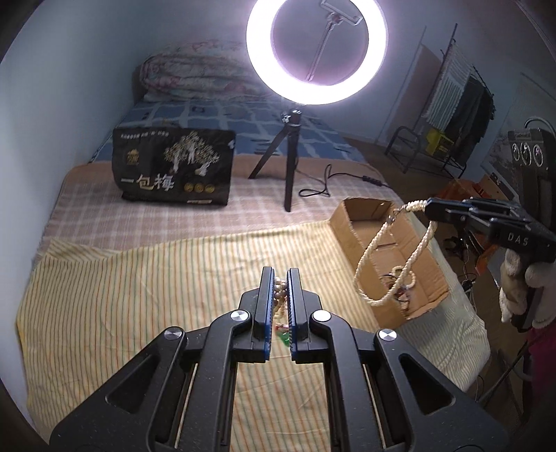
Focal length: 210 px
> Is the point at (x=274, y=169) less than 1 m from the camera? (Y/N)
Y
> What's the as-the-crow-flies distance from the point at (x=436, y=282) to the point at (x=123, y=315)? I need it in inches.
Around 21.7 in.
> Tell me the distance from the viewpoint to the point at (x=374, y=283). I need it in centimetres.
30.8 cm, roughly.
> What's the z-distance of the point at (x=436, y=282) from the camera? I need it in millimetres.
It's about 340 mm away.
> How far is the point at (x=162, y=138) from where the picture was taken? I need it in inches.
Depth: 12.2 in.
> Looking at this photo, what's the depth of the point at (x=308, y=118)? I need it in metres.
Estimated at 1.060 m.
